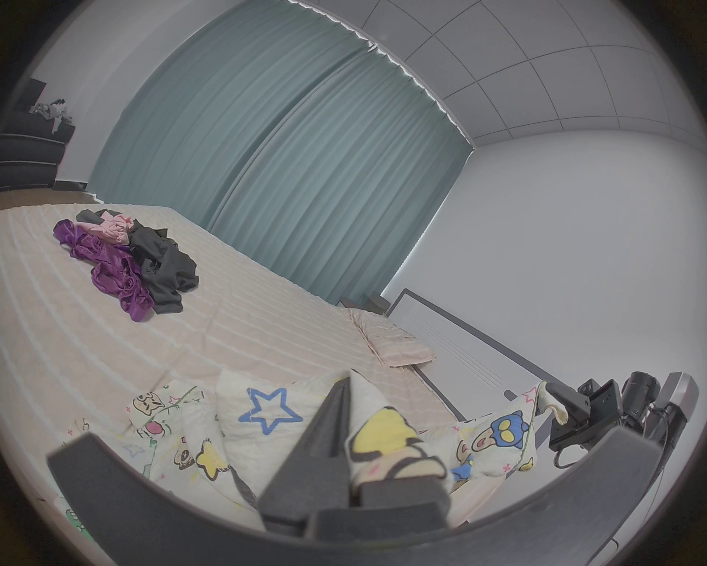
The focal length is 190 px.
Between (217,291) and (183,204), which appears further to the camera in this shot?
(183,204)

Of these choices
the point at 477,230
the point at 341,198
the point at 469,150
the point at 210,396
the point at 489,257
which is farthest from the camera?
the point at 469,150

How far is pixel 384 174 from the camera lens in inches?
65.23

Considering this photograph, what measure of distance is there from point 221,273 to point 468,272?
152.5cm

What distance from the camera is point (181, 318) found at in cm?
38.3

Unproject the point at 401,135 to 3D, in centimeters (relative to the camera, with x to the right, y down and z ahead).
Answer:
(50.0, -147.3, 158.3)

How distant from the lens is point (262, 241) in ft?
4.945

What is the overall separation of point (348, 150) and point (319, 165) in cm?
30.0

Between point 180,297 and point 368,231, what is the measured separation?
159.5 cm

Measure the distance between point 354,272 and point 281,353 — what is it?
137.7 cm

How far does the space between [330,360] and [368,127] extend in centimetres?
191.7

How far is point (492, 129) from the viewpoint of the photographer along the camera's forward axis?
1.455 m

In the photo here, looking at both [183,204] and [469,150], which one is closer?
[183,204]

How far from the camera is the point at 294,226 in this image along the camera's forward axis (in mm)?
1554

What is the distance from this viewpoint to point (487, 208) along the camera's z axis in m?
1.358

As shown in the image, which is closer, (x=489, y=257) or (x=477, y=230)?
(x=489, y=257)

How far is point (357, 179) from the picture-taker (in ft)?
5.256

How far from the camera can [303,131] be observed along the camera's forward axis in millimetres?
1330

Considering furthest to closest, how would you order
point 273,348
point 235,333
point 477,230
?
point 477,230
point 273,348
point 235,333

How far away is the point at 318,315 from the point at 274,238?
841mm

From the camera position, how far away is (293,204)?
59.07 inches

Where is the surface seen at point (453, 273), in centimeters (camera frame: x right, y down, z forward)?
(79.0, -7.5, 138.6)

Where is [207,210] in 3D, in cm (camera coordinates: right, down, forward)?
(-118.4, -59.4, 127.3)
